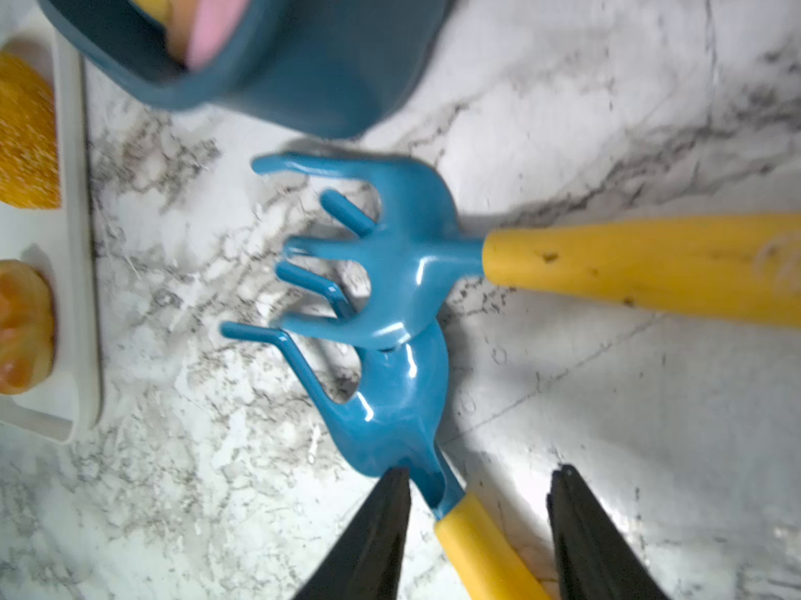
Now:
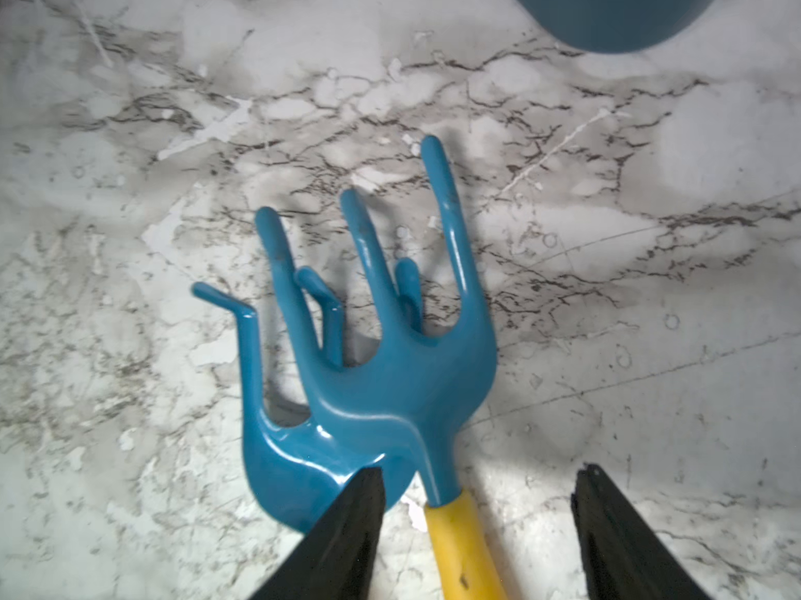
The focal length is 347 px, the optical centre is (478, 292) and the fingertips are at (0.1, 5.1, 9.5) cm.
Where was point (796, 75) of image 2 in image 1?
[547, 48]
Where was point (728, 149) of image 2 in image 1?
[503, 160]
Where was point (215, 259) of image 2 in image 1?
[207, 390]
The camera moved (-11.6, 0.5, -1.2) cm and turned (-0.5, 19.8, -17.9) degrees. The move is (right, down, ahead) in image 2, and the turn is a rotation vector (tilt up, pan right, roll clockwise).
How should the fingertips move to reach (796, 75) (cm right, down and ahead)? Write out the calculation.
In image 1: (547, 48)
Lens distortion: small
Corrected for the turn = (547, 48) rotated by (0.5, -19.8, 17.9) degrees = (498, 68)
Parallax in x = 498 - 796 = -298 px
Pixels from centre = 498 - 478 = 20 px
Depth = (focal length × move right - pixels from centre × move ahead) / parallax = (347 × (-11.6) - 20 × (-1.2)) / (-298) = (-4025.2 - (-24)) / (-298) = -4001.2 / (-298) = 13.4 cm
Right of the camera ≈ 12.3 cm
Down from the camera ≈ -7.8 cm
From the fingertips = (right, down, depth) - fingertips = (12.3, -7.8, 13.4) - (0.1, 5.1, 9.5) = (12.2, -12.9, 3.9) cm
Between the fingers? no
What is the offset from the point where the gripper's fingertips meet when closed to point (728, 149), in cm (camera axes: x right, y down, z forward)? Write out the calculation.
In image 1: (503, 160)
Lens distortion: small
Corrected for the turn = (503, 160) rotated by (0.5, -19.8, 17.9) degrees = (424, 150)
Parallax in x = 424 - 728 = -304 px
Pixels from centre = 424 - 478 = -54 px
Depth = (focal length × move right - pixels from centre × move ahead) / parallax = (347 × (-11.6) - (-54) × (-1.2)) / (-304) = (-4025.2 - 64.8) / (-304) = -4090 / (-304) = 13.5 cm
Right of the camera ≈ 9.8 cm
Down from the camera ≈ -5.2 cm
From the fingertips = (right, down, depth) - fingertips = (9.8, -5.2, 13.5) - (0.1, 5.1, 9.5) = (9.7, -10.3, 4.0) cm
Between the fingers? no
